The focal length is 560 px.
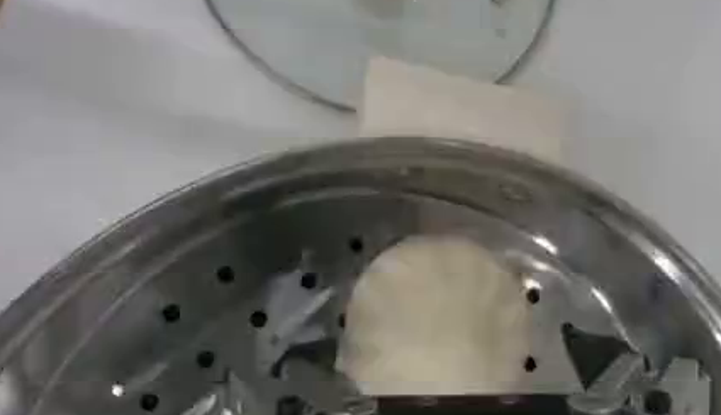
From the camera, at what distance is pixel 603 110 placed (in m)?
0.425

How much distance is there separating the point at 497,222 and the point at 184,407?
0.460 ft

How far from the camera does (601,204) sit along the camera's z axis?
179 millimetres

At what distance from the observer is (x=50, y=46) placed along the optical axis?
386mm

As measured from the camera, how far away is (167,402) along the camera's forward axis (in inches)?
8.63

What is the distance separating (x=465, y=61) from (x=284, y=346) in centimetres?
27.0

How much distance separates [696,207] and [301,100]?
32.7 centimetres

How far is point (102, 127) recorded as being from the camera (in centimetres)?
38.2

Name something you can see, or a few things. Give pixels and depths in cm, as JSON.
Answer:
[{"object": "bun", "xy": [424, 320], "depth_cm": 18.2}]

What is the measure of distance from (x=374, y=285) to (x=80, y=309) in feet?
0.332

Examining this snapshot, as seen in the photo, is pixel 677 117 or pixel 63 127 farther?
pixel 677 117

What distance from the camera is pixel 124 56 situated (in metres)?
0.390

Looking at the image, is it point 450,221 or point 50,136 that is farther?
point 50,136

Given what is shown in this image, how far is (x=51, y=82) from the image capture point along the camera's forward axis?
38.3 cm

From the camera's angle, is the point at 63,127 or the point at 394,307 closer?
the point at 394,307

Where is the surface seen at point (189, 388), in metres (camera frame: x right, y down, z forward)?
(-0.065, 0.070, 0.221)

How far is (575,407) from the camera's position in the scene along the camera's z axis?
0.126 metres

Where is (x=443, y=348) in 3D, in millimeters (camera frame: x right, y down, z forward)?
(27, 46, 178)
